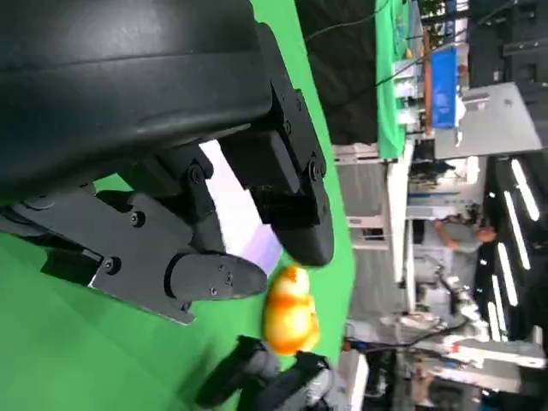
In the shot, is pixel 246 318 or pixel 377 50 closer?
pixel 246 318

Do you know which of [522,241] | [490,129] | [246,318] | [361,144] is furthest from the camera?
[522,241]

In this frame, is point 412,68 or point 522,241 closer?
point 412,68

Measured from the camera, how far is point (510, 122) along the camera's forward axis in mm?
1325

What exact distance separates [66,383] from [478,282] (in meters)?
5.887

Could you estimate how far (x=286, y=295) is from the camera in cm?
37.6

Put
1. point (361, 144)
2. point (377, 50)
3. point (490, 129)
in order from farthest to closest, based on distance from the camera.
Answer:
point (490, 129) → point (361, 144) → point (377, 50)

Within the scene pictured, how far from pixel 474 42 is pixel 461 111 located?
4.537 ft

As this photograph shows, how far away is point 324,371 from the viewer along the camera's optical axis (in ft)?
0.869

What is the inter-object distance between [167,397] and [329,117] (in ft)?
3.227

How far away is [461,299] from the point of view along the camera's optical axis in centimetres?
219.6

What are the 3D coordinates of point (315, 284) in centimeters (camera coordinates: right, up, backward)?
(5.8, -12.3, -53.2)

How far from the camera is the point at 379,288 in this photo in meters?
3.469

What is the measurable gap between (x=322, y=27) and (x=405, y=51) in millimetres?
363

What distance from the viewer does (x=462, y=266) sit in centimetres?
513.9

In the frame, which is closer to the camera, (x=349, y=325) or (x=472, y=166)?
(x=349, y=325)

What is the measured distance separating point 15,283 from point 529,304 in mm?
6022

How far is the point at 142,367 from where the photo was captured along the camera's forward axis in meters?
0.218

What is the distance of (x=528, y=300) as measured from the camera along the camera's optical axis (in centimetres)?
472.5

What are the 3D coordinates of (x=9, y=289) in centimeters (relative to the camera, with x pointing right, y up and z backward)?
(-12.1, -3.8, -15.0)

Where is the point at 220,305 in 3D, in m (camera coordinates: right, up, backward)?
(-0.052, -0.088, -0.301)

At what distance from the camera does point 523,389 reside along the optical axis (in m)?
4.375

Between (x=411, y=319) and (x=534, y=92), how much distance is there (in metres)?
1.708
